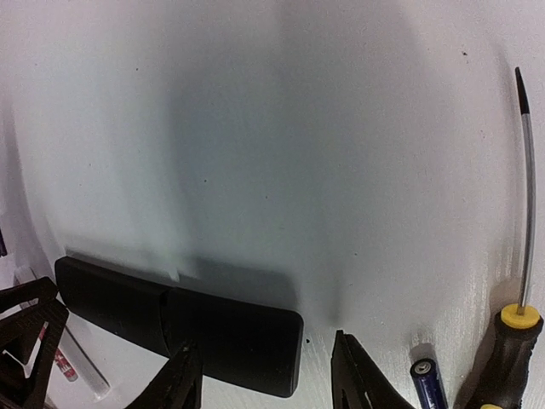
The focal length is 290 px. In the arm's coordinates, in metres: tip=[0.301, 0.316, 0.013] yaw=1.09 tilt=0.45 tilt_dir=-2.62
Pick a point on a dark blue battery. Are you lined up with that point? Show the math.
Dark blue battery: at (424, 371)
Going straight down, the gripper lands at: (267, 349)
Gap right in the image ~ 0.058 m
Gap up in the image ~ -0.007 m
Image right, in the arm's axes = (cos(yaw), sin(yaw)) = (cos(1.09), sin(1.09)) = (0.462, 0.887)
Image up, in the arm's axes = (-sin(yaw), cos(yaw)) = (-0.887, 0.462)
Move = gap right * image right + gap up * image up = 0.058 * (0.462, 0.887) + (-0.007) * (-0.887, 0.462) = (0.033, 0.048) m
Target = tip + move = (0.301, 0.316) + (0.033, 0.048) = (0.334, 0.364) m
Distance to move = sqrt(0.033**2 + 0.048**2) = 0.058 m
Lined up (within 0.02 m)? 0.058 >= 0.02, so no
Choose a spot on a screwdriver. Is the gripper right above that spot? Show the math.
Screwdriver: at (490, 395)
Going straight down, the gripper lands at: (267, 349)
Gap right in the image ~ 0.084 m
Gap up in the image ~ -0.010 m
Image right, in the arm's axes = (cos(yaw), sin(yaw)) = (cos(1.09), sin(1.09)) = (0.462, 0.887)
Image up, in the arm's axes = (-sin(yaw), cos(yaw)) = (-0.887, 0.462)
Move = gap right * image right + gap up * image up = 0.084 * (0.462, 0.887) + (-0.010) * (-0.887, 0.462) = (0.048, 0.070) m
Target = tip + move = (0.301, 0.316) + (0.048, 0.070) = (0.349, 0.386) m
Distance to move = sqrt(0.048**2 + 0.070**2) = 0.085 m
Lined up (within 0.02 m)? 0.085 >= 0.02, so no
